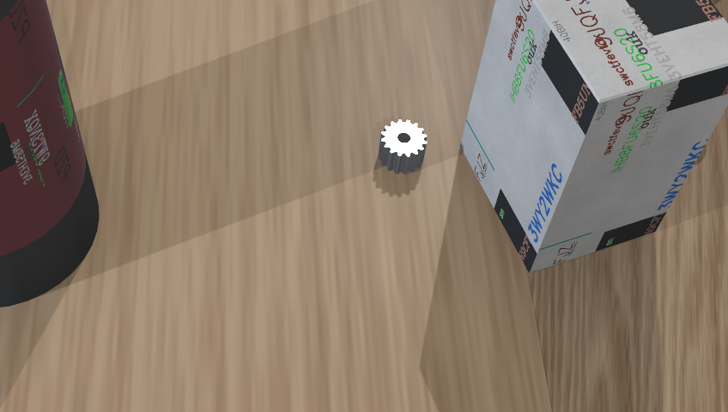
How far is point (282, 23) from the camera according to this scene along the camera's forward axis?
54.6 cm

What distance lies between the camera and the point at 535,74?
0.410 metres

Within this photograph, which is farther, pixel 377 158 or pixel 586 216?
pixel 377 158

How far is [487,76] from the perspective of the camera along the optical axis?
454mm

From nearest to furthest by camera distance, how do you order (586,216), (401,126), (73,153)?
(73,153) → (586,216) → (401,126)

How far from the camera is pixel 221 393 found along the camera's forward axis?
1.412 ft

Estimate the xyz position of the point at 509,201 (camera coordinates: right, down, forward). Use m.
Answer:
(0.066, -0.002, 0.470)

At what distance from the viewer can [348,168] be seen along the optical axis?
49.7 centimetres

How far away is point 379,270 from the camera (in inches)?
18.41

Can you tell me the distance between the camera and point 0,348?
43.4 cm

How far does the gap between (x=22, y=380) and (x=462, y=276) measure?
19.3cm

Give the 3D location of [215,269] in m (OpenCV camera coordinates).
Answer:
(-0.066, 0.028, 0.462)

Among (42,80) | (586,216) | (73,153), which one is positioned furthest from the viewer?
(586,216)

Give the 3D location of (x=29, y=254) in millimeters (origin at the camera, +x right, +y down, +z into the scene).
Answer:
(-136, 20, 422)

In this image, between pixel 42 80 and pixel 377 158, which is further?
pixel 377 158

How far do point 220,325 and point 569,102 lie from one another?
0.175 meters

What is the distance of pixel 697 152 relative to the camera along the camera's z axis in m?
0.435

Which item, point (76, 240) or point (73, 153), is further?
point (76, 240)

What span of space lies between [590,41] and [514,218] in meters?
0.109

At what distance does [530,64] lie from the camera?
1.352 feet

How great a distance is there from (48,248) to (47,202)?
0.028 meters

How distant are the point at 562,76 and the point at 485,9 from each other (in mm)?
182

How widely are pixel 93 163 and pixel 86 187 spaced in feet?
0.163
